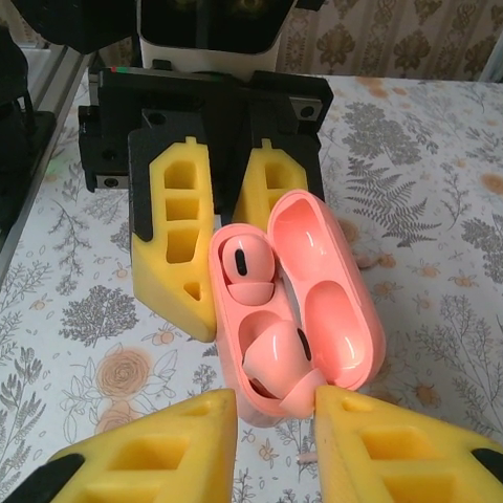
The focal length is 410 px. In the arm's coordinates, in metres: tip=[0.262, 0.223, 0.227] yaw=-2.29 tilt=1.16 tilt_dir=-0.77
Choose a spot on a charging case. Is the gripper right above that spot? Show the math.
Charging case: at (343, 329)
Spot straight below the gripper: (272, 416)
Offset right in the image ≈ 0.018 m
Offset up in the image ≈ 0.021 m
Image right, in the arm's axes = (cos(yaw), sin(yaw)) = (cos(-2.29), sin(-2.29)) = (-0.659, -0.752)
Image up, in the arm's axes = (-sin(yaw), cos(yaw)) = (0.752, -0.659)
Move = offset right * image right + offset up * image up = 0.018 * (-0.659, -0.752) + 0.021 * (0.752, -0.659) = (0.004, -0.027) m
Goal = tip + move = (0.262, 0.223) + (0.004, -0.027) = (0.266, 0.196) m
Length of the move = sqrt(0.004^2 + (-0.027)^2) = 0.027 m
Lined up (within 0.02 m)? 0.027 >= 0.02, so no
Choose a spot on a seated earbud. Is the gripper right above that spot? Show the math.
Seated earbud: at (247, 259)
Spot straight below the gripper: (272, 416)
Offset right in the image ≈ -0.008 m
Offset up in the image ≈ 0.042 m
Image right, in the arm's axes = (cos(yaw), sin(yaw)) = (cos(-2.29), sin(-2.29)) = (-0.659, -0.752)
Image up, in the arm's axes = (-sin(yaw), cos(yaw)) = (0.752, -0.659)
Move = offset right * image right + offset up * image up = -0.008 * (-0.659, -0.752) + 0.042 * (0.752, -0.659) = (0.037, -0.022) m
Goal = tip + move = (0.262, 0.223) + (0.037, -0.022) = (0.299, 0.201) m
Length of the move = sqrt(0.037^2 + (-0.022)^2) = 0.043 m
Lined up (within 0.02 m)? 0.043 >= 0.02, so no
